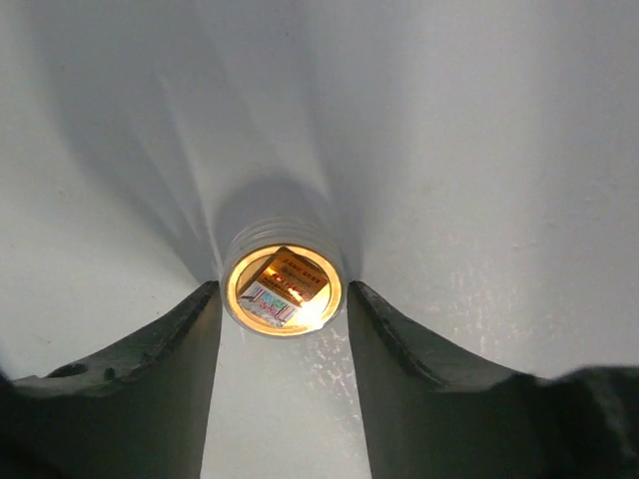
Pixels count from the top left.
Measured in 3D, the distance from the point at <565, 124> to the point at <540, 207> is 2.7cm.
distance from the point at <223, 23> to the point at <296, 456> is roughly 18.6cm
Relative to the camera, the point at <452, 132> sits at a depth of 12.7cm.
